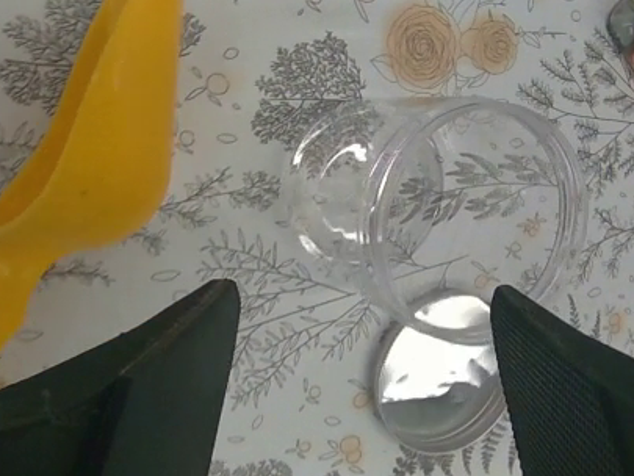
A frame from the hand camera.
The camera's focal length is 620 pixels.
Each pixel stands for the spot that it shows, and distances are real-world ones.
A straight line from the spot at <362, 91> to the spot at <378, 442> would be 178 mm long.
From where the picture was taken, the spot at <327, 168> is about 280 mm away.
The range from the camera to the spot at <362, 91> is 278 mm.
